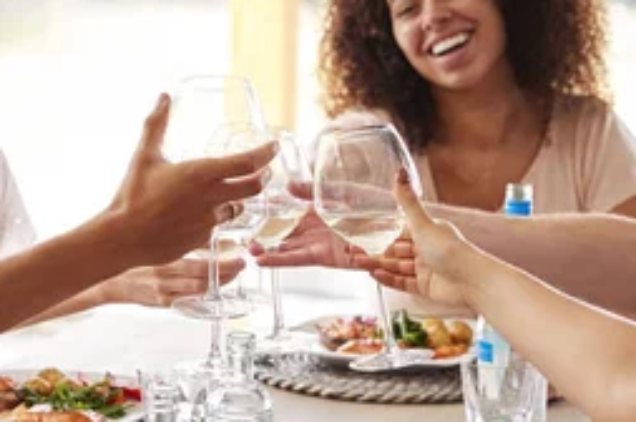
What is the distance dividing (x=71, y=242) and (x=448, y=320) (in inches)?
44.8

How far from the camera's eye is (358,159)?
6.86ft

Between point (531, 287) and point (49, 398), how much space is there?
82 centimetres

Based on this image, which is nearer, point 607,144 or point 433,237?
point 433,237

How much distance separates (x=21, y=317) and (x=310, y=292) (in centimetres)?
238

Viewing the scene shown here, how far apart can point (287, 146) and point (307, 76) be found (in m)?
2.39

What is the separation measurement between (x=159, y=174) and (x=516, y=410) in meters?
0.62

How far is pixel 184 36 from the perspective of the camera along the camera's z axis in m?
4.53

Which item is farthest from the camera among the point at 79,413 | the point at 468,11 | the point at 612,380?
the point at 468,11

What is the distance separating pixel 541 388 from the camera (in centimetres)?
237

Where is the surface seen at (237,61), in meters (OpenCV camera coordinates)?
(-0.19, -0.36, 4.46)

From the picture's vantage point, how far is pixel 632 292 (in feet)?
9.32

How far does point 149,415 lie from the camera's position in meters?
1.73

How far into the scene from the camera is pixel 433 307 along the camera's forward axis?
3.21m

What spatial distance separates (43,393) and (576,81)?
1422mm

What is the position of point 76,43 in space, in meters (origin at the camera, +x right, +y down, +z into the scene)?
(-0.60, -0.42, 4.61)

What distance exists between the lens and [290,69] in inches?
173

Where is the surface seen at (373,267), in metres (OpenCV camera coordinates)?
(0.07, 0.08, 2.48)

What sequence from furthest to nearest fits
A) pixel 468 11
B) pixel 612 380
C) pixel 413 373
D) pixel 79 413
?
1. pixel 468 11
2. pixel 413 373
3. pixel 79 413
4. pixel 612 380

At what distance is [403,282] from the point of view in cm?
251

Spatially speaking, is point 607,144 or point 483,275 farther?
point 607,144

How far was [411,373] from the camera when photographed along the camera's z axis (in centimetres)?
285

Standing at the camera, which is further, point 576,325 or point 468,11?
point 468,11
